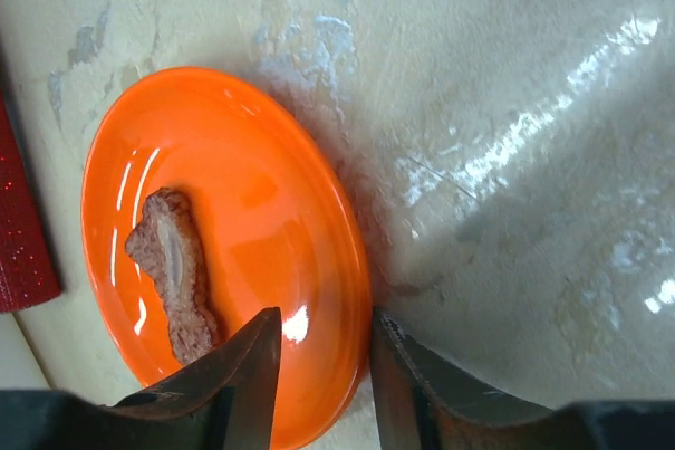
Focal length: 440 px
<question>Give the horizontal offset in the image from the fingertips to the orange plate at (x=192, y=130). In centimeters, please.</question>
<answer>left by 5 cm</answer>
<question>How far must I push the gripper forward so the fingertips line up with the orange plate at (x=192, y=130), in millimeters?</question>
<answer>62 mm</answer>
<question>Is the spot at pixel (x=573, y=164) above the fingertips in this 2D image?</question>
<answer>yes</answer>
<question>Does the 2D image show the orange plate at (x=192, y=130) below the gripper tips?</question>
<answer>no</answer>
